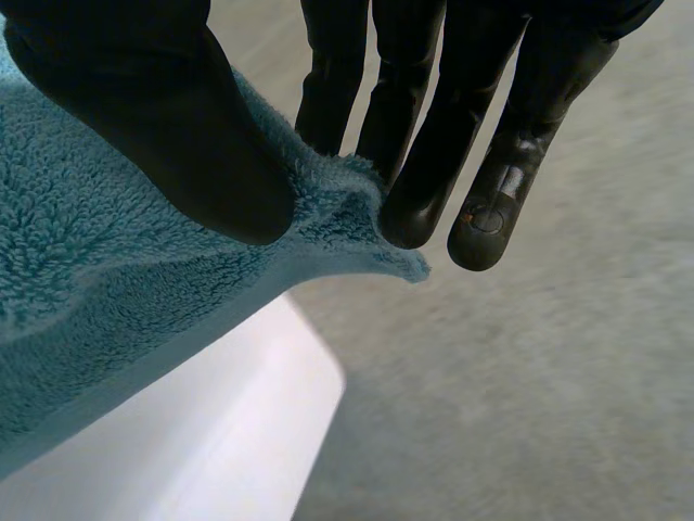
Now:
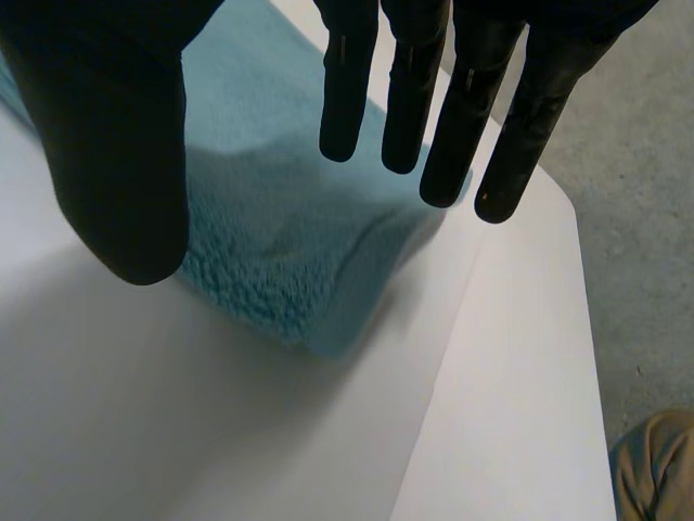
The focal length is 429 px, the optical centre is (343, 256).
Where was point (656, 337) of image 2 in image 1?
[404, 488]
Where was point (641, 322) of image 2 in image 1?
[394, 476]
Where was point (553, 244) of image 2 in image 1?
[288, 446]
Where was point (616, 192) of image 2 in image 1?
[378, 377]
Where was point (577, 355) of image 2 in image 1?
out of view
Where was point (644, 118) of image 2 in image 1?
[396, 331]
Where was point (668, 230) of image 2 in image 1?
[411, 411]
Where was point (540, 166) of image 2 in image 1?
[327, 346]
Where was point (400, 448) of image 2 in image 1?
out of view
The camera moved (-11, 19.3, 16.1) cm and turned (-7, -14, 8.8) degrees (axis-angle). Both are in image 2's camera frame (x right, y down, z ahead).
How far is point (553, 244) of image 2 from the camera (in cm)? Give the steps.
Same point in image 1: (288, 446)
Lens distortion: small
With the camera's turn undone = (288, 446) rotated by (7, 14, -8.8) degrees = (418, 385)
Disparity in y = 385 - 244 = 141 px
Pixels from centre = 385 - 256 = 129 px
Depth = (focal length * move down - pixels from centre * move ahead) / disparity = (429 * 19.3 - 129 * 16.1) / 141 = (8279.7 - 2076.9) / 141 = 6202.8 / 141 = 44.0 cm
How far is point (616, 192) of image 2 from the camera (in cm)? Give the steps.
Same point in image 1: (378, 377)
Lens distortion: small
With the camera's turn undone = (378, 377) rotated by (7, 14, -8.8) degrees = (500, 312)
Disparity in y = 312 - 192 = 120 px
Pixels from centre = 312 - 256 = 56 px
Depth = (focal length * move down - pixels from centre * move ahead) / disparity = (429 * 19.3 - 56 * 16.1) / 120 = (8279.7 - 901.6) / 120 = 7378.1 / 120 = 61.5 cm
